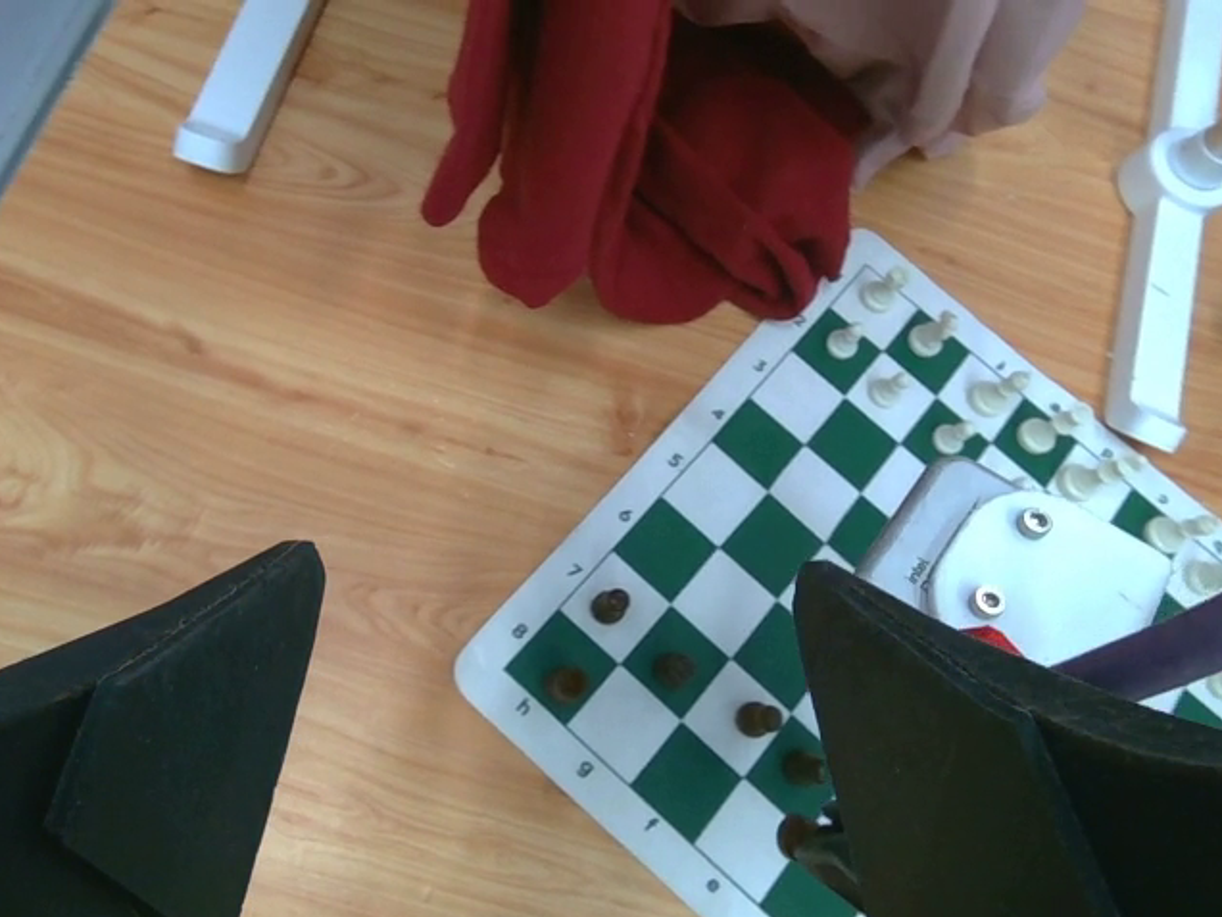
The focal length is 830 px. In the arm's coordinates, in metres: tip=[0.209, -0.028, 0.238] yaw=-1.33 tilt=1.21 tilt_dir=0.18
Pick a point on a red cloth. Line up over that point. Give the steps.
Red cloth: at (602, 87)
Spot straight below the gripper: (479, 680)
Error right in the picture: about 0.016 m
Error up in the picture: about 0.149 m
Picture right, in the arm's axes = (cos(yaw), sin(yaw)) = (cos(-1.33), sin(-1.33)) = (0.238, -0.971)
Picture up, in the arm's axes = (-sin(yaw), cos(yaw)) = (0.971, 0.238)
Move = error right * picture right + error up * picture up = 0.016 * (0.238, -0.971) + 0.149 * (0.971, 0.238) = (0.148, 0.020) m
New position = tip + move = (0.209, -0.028) + (0.148, 0.020) = (0.357, -0.008) m
Length of the move = sqrt(0.148^2 + 0.020^2) = 0.149 m
Lined up to begin with (within 0.02 m)? 0.149 >= 0.02, so no
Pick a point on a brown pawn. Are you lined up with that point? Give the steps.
Brown pawn: at (756, 716)
Spot straight below the gripper: (479, 680)
Error right in the picture: about 0.119 m
Error up in the picture: about -0.013 m
Picture right, in the arm's axes = (cos(yaw), sin(yaw)) = (cos(-1.33), sin(-1.33)) = (0.238, -0.971)
Picture up, in the arm's axes = (-sin(yaw), cos(yaw)) = (0.971, 0.238)
Move = error right * picture right + error up * picture up = 0.119 * (0.238, -0.971) + (-0.013) * (0.971, 0.238) = (0.016, -0.119) m
New position = tip + move = (0.209, -0.028) + (0.016, -0.119) = (0.225, -0.147) m
Length of the move = sqrt(0.016^2 + (-0.119)^2) = 0.120 m
Lined up (within 0.02 m)? 0.120 >= 0.02, so no
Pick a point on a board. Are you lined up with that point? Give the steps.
Board: at (767, 485)
Spot straight below the gripper: (479, 680)
Error right in the picture: about 0.137 m
Error up in the picture: about 0.097 m
Picture right, in the arm's axes = (cos(yaw), sin(yaw)) = (cos(-1.33), sin(-1.33)) = (0.238, -0.971)
Picture up, in the arm's axes = (-sin(yaw), cos(yaw)) = (0.971, 0.238)
Move = error right * picture right + error up * picture up = 0.137 * (0.238, -0.971) + 0.097 * (0.971, 0.238) = (0.127, -0.110) m
New position = tip + move = (0.209, -0.028) + (0.127, -0.110) = (0.336, -0.138) m
Length of the move = sqrt(0.127^2 + (-0.110)^2) = 0.168 m
Lined up (within 0.02 m)? 0.168 >= 0.02, so no
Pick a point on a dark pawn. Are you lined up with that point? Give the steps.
Dark pawn: at (677, 668)
Spot straight below the gripper: (479, 680)
Error right in the picture: about 0.087 m
Error up in the picture: about 0.007 m
Picture right, in the arm's axes = (cos(yaw), sin(yaw)) = (cos(-1.33), sin(-1.33)) = (0.238, -0.971)
Picture up, in the arm's axes = (-sin(yaw), cos(yaw)) = (0.971, 0.238)
Move = error right * picture right + error up * picture up = 0.087 * (0.238, -0.971) + 0.007 * (0.971, 0.238) = (0.028, -0.083) m
New position = tip + move = (0.209, -0.028) + (0.028, -0.083) = (0.237, -0.111) m
Length of the move = sqrt(0.028^2 + (-0.083)^2) = 0.088 m
Lined up (within 0.02 m)? 0.088 >= 0.02, so no
